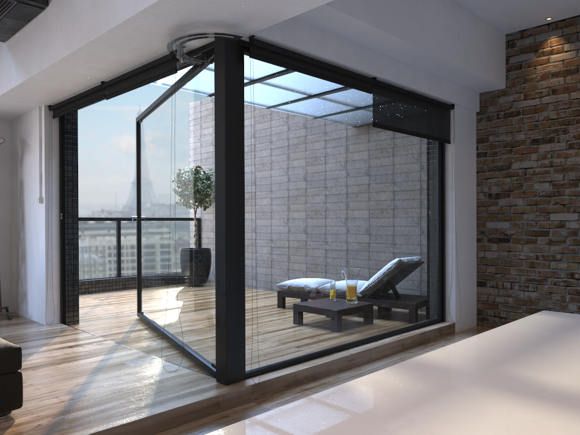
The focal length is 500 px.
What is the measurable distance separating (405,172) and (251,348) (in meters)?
2.14

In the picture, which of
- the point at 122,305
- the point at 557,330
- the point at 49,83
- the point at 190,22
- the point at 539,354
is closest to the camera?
the point at 539,354

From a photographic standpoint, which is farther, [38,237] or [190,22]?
[38,237]

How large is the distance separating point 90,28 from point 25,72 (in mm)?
1172

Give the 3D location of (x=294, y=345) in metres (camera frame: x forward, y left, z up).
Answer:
(3.39, -0.03, -0.81)

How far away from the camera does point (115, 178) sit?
41.1m

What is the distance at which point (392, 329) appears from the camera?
166 inches

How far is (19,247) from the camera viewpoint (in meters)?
5.20

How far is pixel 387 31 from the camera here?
3419mm

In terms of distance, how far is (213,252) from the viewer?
3.19 metres

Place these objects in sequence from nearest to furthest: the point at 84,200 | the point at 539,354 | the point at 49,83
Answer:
the point at 539,354, the point at 49,83, the point at 84,200

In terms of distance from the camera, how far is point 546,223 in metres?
4.58

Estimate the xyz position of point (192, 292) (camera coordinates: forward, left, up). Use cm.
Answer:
(358, 70, -48)

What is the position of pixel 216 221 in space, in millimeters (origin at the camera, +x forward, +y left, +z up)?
(2991, 440, 21)

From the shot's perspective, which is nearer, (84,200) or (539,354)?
(539,354)

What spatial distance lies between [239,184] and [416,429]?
8.18 ft

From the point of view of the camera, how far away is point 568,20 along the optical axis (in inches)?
175

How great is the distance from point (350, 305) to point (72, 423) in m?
2.10

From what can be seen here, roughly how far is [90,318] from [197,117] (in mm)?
2846

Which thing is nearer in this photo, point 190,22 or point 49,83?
point 190,22

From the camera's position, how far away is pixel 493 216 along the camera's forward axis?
16.2ft

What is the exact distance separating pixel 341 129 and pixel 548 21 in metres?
2.39

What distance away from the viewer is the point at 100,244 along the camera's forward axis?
721cm
